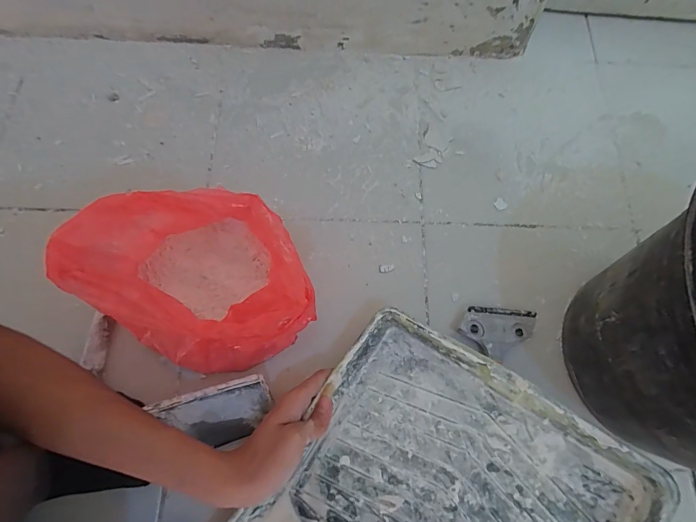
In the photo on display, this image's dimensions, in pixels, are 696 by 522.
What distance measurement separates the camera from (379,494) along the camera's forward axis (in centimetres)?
36.6

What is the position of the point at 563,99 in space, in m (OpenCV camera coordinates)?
(0.341, -0.255, 0.603)

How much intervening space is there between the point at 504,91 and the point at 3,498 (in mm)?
805

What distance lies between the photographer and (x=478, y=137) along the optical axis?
574 mm

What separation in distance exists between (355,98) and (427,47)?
0.14 m

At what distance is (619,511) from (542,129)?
491 millimetres

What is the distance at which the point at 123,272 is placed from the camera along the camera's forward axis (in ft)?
1.24

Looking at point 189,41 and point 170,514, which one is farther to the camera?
point 189,41

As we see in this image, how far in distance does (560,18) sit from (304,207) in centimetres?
55.1

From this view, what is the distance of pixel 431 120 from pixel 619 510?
1.663 feet

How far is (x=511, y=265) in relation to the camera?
20.24 inches

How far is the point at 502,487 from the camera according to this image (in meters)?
0.34

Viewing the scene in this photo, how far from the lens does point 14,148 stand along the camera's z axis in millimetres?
537

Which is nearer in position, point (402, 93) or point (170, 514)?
point (170, 514)

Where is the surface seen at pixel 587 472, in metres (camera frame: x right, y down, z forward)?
(0.207, 0.183, 0.330)

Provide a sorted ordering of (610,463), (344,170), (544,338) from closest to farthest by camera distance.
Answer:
(610,463), (544,338), (344,170)

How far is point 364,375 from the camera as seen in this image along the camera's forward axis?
0.42 meters

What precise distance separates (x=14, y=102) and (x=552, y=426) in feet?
2.66

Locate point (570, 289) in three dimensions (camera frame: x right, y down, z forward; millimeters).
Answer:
(293, 38, 502)

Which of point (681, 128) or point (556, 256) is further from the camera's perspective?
point (681, 128)

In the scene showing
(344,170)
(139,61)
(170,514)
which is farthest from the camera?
(139,61)

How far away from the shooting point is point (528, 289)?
0.50 meters

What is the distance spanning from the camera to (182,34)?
23.47 inches
